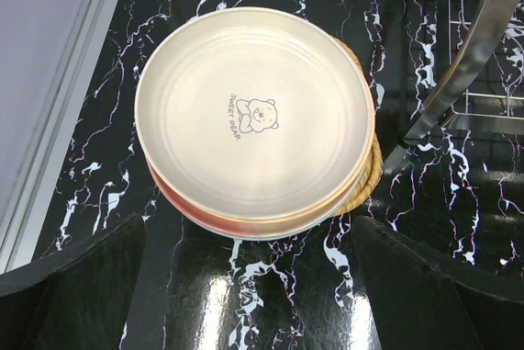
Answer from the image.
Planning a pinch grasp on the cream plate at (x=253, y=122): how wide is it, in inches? 7.8 in
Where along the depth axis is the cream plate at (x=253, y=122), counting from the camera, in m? 0.316 m
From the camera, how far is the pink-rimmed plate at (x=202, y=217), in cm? 29.5 cm
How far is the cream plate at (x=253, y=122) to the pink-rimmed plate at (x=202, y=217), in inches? 3.7 in
